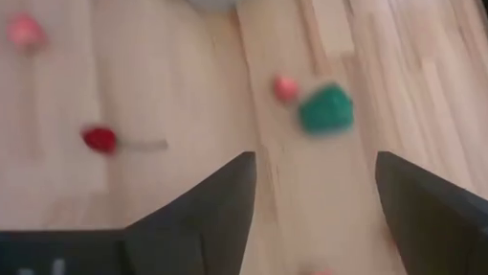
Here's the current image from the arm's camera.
The gripper's remaining advance to be level with the red toy fruit near (x=286, y=90) is 20.4 cm.
